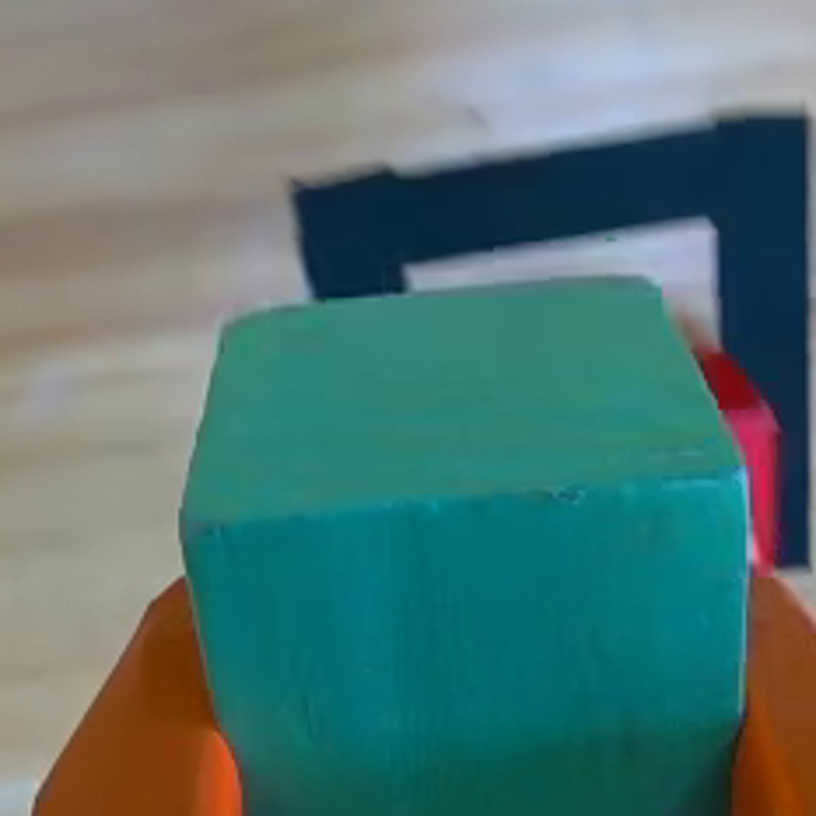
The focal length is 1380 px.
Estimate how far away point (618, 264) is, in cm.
27.9
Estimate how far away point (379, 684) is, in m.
0.11
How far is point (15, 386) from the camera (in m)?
0.29
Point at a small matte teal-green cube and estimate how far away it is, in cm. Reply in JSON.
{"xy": [464, 520], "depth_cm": 10.3}
